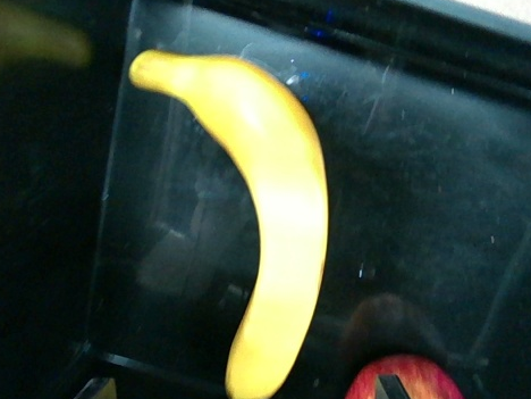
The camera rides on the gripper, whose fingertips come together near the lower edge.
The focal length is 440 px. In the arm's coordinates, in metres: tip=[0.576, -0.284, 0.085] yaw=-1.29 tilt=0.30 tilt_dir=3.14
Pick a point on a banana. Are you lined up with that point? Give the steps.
Banana: pixel (267, 238)
Where the gripper would land: (262, 312)
Error right in the image ≈ 0.003 m
Error up in the image ≈ 0.038 m
Image right, in the arm's axes = (cos(yaw), sin(yaw)) = (cos(-1.29), sin(-1.29)) = (0.277, -0.961)
Image up, in the arm's axes = (-sin(yaw), cos(yaw)) = (0.961, 0.277)
Move = error right · image right + error up · image up = 0.003 · (0.277, -0.961) + 0.038 · (0.961, 0.277) = (0.037, 0.008) m
Target = tip + move = (0.576, -0.284) + (0.037, 0.008) = (0.613, -0.276) m
Length of the move = √(0.037² + 0.008²) = 0.038 m
Lined up (within 0.02 m)? 0.038 ≥ 0.02, so no
